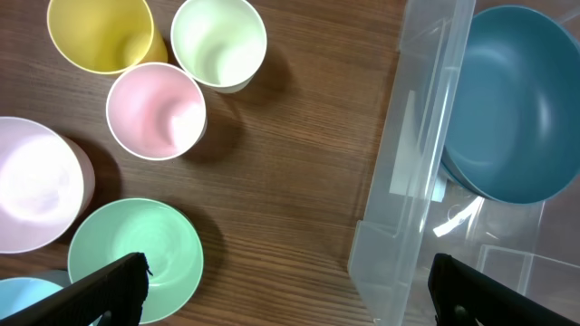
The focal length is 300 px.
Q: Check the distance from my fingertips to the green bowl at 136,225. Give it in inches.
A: About 10.7 in from the green bowl at 136,225.
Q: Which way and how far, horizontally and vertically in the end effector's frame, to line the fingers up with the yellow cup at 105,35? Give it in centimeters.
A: To center the yellow cup at 105,35 on the tool axis, the gripper moves 17.5 cm to the left and 6.0 cm up.
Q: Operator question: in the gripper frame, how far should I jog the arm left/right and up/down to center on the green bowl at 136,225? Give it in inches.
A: To line the gripper up with the green bowl at 136,225 in its own frame, it should move 6.4 in to the left and 4.8 in down.
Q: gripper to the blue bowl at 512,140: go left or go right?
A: Should be right.
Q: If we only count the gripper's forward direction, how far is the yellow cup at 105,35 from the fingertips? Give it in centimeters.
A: Roughly 23.1 cm ahead of the tips.
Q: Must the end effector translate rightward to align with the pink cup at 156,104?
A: No
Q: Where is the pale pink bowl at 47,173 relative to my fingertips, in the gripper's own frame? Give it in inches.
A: Shift 9.7 in to the left, 2.6 in down and 7.5 in forward.
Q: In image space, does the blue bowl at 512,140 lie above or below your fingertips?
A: The blue bowl at 512,140 appears above the fingertips in the photo.
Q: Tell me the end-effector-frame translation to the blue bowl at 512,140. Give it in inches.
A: Using the gripper's own axes, the move from the fingertips to the blue bowl at 512,140 is 10.7 in to the right, 2.3 in down and 10.3 in forward.
